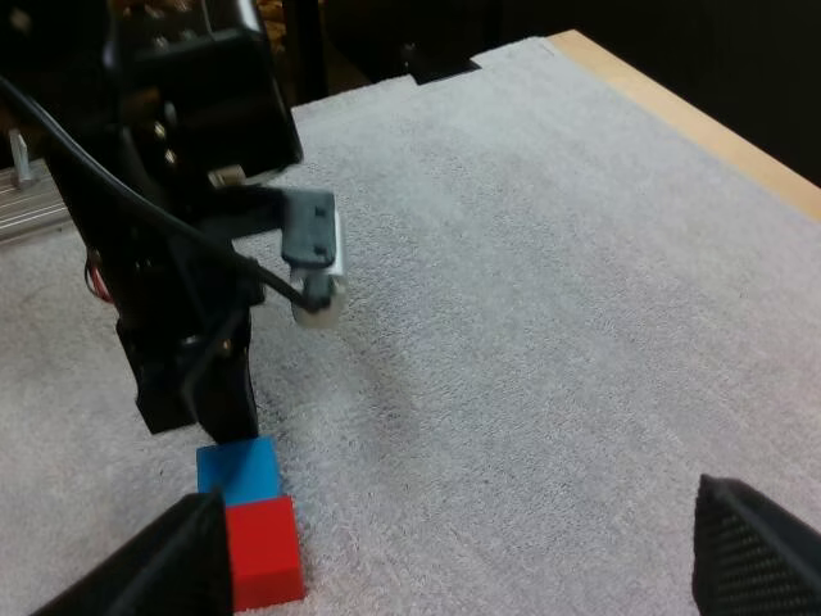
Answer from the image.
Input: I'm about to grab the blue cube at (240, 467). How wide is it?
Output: Maybe 1.6 inches.
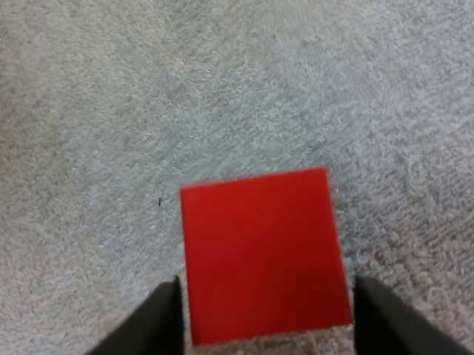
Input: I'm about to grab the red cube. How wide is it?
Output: Maybe 1.4 inches.
